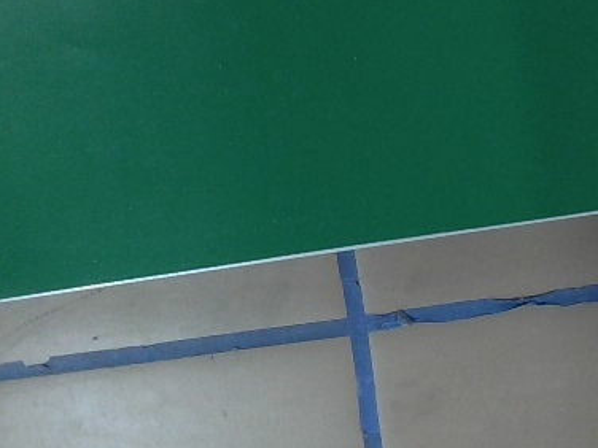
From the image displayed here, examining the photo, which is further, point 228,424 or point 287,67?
point 228,424

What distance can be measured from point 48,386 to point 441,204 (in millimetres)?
249

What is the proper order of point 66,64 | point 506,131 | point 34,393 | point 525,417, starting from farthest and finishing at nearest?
point 34,393 → point 525,417 → point 66,64 → point 506,131

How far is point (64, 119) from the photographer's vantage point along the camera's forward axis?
0.345 metres

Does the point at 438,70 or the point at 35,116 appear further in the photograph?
the point at 35,116

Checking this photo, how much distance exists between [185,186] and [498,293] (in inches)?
6.97

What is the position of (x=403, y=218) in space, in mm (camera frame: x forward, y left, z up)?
(328, -47, 2)

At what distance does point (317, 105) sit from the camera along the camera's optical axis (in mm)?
332

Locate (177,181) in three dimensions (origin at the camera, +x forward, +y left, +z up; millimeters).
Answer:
(340, 55, 19)

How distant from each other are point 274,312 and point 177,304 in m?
0.054

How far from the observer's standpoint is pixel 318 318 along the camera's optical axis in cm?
40.5

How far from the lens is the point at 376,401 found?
40.4 cm

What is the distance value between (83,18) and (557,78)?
0.211m

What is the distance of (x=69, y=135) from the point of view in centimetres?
34.5

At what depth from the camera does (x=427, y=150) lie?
1.073ft

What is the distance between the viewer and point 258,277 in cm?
40.8

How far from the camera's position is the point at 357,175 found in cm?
33.1

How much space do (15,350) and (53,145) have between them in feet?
0.465

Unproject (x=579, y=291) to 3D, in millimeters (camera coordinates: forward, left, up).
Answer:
(389, -152, -36)

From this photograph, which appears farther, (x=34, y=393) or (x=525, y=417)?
(x=34, y=393)

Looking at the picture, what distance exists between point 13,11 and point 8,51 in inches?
0.69

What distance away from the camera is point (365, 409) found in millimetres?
405

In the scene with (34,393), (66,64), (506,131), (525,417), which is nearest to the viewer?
(506,131)
